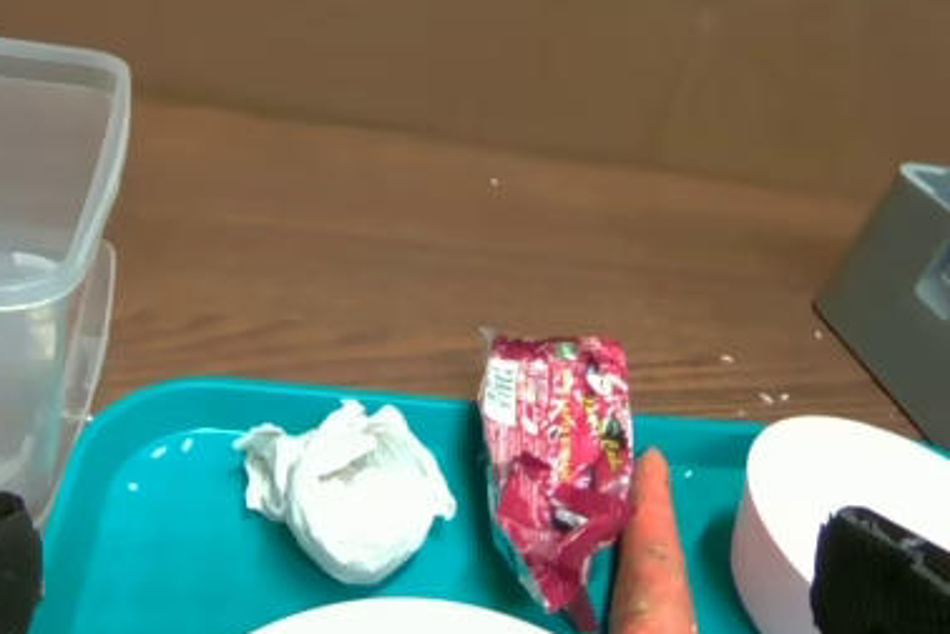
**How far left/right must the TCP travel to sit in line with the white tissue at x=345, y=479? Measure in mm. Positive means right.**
-28

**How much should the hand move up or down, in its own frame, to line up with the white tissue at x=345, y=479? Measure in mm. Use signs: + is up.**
-123

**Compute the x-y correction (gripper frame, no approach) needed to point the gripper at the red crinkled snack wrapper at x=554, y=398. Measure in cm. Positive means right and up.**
5.3, -13.4

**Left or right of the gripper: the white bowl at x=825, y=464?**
right

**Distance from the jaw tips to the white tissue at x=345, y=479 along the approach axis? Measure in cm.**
14.9

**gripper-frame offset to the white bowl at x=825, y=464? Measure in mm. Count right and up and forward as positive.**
166, -156, 194

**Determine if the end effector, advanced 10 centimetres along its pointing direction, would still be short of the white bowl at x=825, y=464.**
Yes.

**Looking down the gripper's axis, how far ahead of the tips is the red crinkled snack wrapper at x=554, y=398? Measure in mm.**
211

